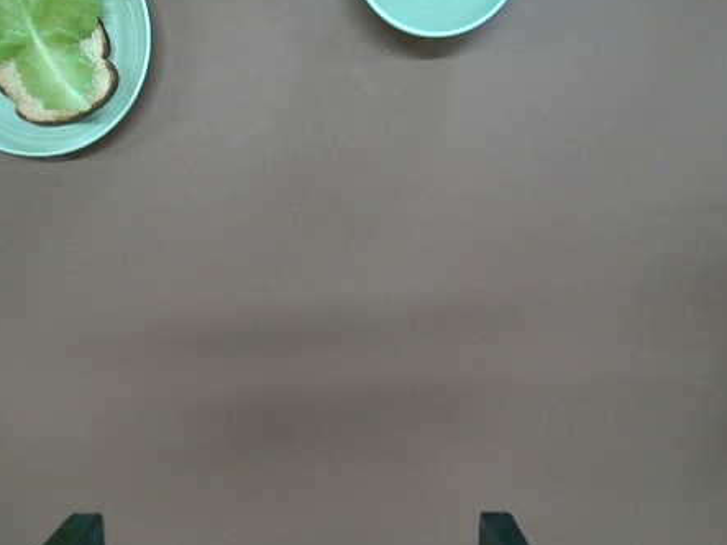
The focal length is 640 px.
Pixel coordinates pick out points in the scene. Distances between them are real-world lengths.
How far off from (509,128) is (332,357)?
0.838 feet

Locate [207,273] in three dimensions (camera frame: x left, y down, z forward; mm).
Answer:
(140, 1, 566)

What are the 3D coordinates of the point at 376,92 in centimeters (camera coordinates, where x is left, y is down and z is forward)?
(-1.1, -15.4, 55.0)

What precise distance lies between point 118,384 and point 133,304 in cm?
7.8

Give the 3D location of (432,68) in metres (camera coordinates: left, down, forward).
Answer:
(-0.058, -0.174, 0.549)

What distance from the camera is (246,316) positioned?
1.880ft

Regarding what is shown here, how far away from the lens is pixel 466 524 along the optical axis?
614mm

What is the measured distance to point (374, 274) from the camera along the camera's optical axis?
573 mm

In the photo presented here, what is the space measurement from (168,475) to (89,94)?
35.2 cm

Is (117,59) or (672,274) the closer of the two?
(117,59)

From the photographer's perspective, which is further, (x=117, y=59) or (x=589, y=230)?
(x=589, y=230)

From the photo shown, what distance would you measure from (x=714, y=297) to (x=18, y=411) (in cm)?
65.2

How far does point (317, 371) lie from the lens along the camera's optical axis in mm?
584

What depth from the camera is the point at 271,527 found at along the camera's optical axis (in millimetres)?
605

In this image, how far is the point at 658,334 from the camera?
1.946 ft

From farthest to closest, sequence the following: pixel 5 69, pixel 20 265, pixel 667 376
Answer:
pixel 667 376, pixel 20 265, pixel 5 69

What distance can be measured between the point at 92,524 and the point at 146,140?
1.509ft

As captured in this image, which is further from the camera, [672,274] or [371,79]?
[672,274]

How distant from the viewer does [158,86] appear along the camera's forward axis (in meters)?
0.541

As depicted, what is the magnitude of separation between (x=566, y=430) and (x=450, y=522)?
0.466ft

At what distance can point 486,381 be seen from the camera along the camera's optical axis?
0.593 meters

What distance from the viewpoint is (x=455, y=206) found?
1.861 feet

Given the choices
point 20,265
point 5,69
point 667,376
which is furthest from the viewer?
point 667,376
